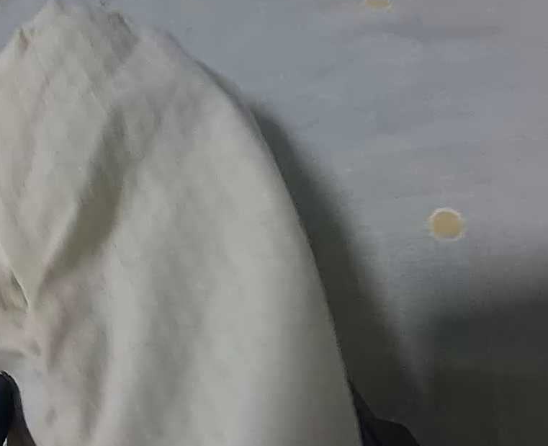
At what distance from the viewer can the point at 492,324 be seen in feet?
0.42

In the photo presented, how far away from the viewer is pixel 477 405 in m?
0.12

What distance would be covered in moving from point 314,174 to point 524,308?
0.09 m

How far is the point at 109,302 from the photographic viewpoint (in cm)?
9.3

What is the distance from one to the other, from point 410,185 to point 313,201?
3.8cm

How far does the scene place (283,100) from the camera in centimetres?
19.7

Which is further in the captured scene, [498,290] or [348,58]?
[348,58]

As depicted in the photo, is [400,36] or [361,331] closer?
[361,331]

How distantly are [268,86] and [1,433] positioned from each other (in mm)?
178

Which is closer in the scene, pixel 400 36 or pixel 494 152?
pixel 494 152

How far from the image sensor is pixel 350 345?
14.4 cm

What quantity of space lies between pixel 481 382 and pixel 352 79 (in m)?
0.13

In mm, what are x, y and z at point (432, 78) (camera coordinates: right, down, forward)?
(67, -59, 168)

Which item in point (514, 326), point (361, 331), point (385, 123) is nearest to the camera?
point (514, 326)

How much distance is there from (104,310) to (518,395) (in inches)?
4.75

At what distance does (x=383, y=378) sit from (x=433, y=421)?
0.02 m

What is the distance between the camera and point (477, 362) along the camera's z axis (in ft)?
0.41

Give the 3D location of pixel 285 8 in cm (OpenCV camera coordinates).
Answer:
(1.1, -11.3, 21.8)

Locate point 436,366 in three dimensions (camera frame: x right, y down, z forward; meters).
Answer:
(0.053, 0.043, 0.129)

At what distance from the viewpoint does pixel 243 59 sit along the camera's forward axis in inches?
8.58

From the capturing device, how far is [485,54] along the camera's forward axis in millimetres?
160

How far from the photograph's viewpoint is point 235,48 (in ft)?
0.73

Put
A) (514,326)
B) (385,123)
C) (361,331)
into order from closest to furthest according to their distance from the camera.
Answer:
1. (514,326)
2. (361,331)
3. (385,123)
